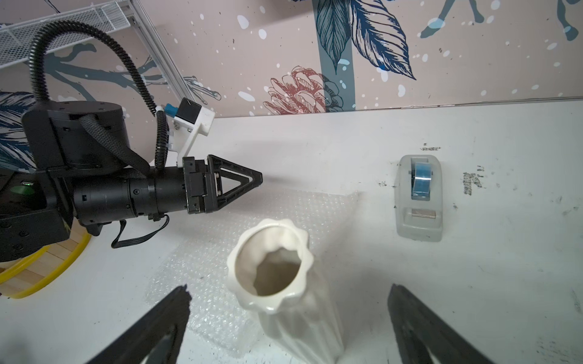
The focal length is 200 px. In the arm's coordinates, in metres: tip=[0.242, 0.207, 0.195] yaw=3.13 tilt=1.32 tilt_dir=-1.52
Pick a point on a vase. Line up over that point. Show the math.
Vase: pixel (293, 315)
Where the gripper would land: (301, 314)
Error right in the picture ~ -0.005 m
Error up in the picture ~ 0.001 m
Picture right, in the arm's axes = (cos(yaw), sin(yaw)) = (cos(3.13), sin(3.13)) = (-1.000, 0.012)
Picture up, in the arm's axes = (-sin(yaw), cos(yaw)) = (-0.012, -1.000)
Move = error right * picture right + error up * picture up = -0.005 * (-1.000, 0.012) + 0.001 * (-0.012, -1.000) = (0.005, -0.001) m
Goal = tip + move = (0.242, 0.207) + (0.005, -0.001) = (0.247, 0.206) m
Length of the move = sqrt(0.005**2 + (-0.001)**2) = 0.005 m
Lined up before the move (within 0.02 m)? 0.005 < 0.02, so yes
